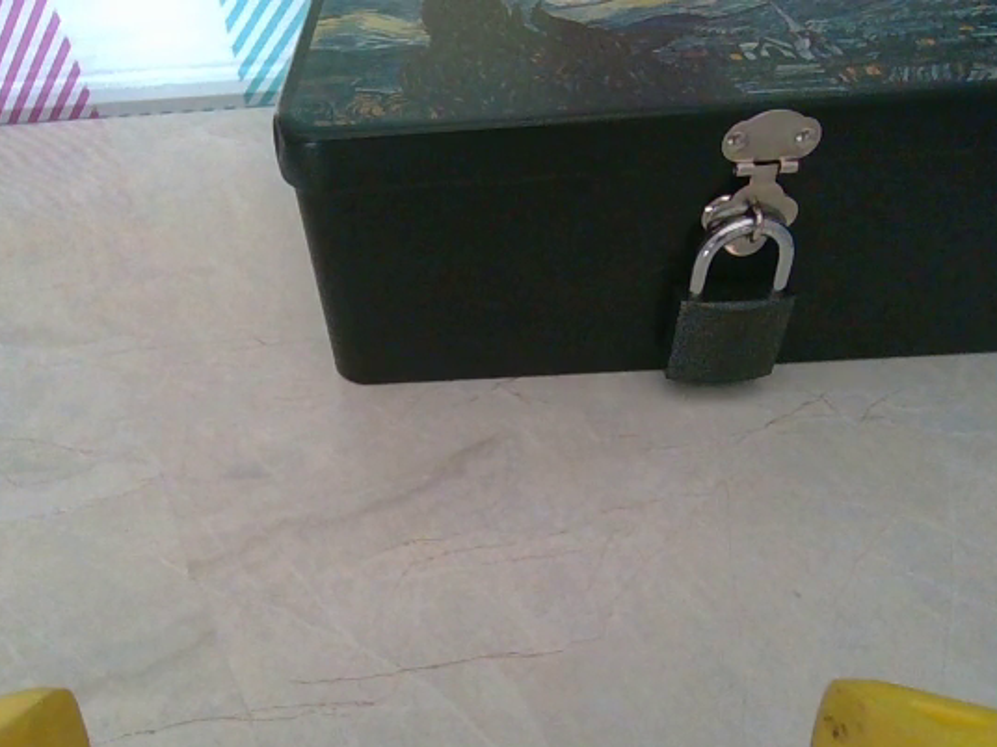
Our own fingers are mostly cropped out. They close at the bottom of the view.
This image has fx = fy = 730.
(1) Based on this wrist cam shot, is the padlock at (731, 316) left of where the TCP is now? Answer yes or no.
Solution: No.
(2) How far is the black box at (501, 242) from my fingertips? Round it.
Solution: 14 centimetres.
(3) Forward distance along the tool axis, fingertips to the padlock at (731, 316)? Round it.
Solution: 13 centimetres.
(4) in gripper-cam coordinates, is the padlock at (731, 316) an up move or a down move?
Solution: Up.
